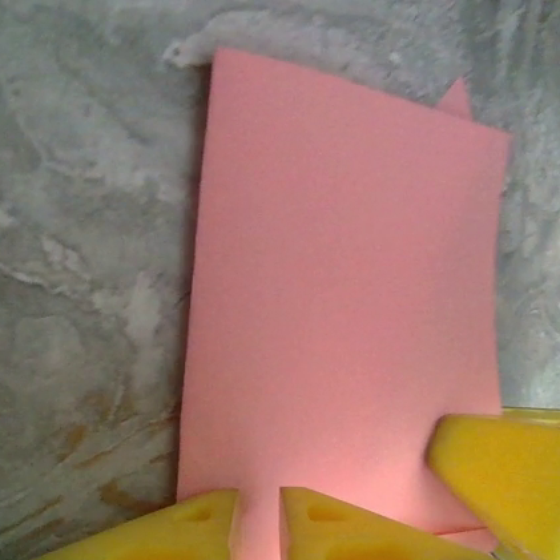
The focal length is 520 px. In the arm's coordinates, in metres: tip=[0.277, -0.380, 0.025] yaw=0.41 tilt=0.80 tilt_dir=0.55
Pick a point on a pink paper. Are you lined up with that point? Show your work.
Pink paper: at (342, 302)
Where the gripper would land if lowered vertically: (242, 506)
Gap right in the picture ≈ 0.027 m
Gap up in the picture ≈ 0.033 m
Picture right, in the arm's axes = (cos(yaw), sin(yaw)) = (cos(0.41), sin(0.41)) = (0.917, 0.399)
Picture up, in the arm's axes = (-sin(yaw), cos(yaw)) = (-0.399, 0.917)
Move = gap right · picture right + gap up · picture up = 0.027 · (0.917, 0.399) + 0.033 · (-0.399, 0.917) = (0.012, 0.041) m
Goal = tip + move = (0.277, -0.380) + (0.012, 0.041) = (0.289, -0.339) m
Distance to move = √(0.012² + 0.041²) = 0.043 m
Lined up (within 0.02 m)? 0.043 ≥ 0.02, so no
